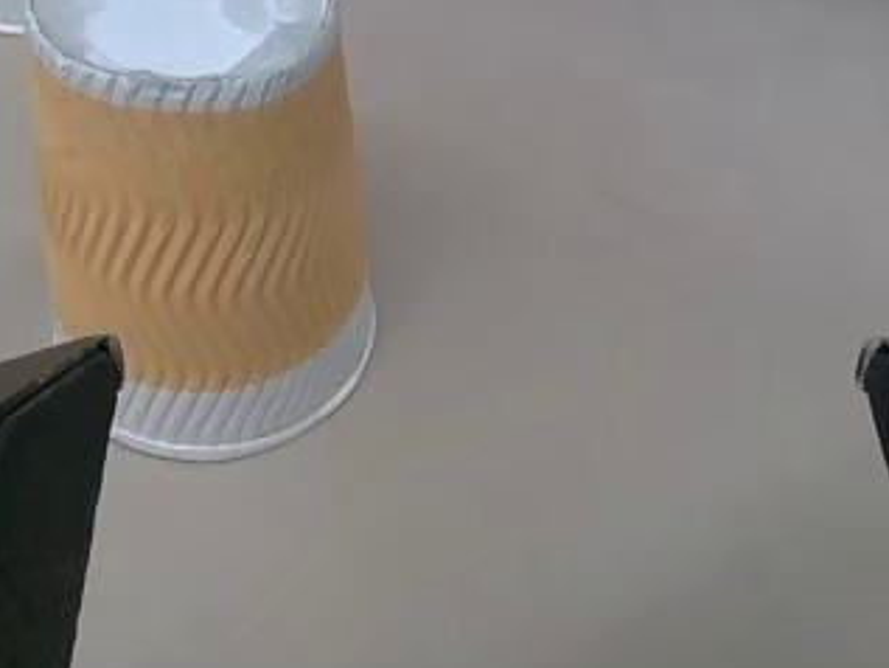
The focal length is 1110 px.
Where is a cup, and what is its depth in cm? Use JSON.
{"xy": [189, 79], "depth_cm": 17.1}
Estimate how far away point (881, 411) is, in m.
0.099
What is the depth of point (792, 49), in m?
0.334
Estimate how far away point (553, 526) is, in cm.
22.2
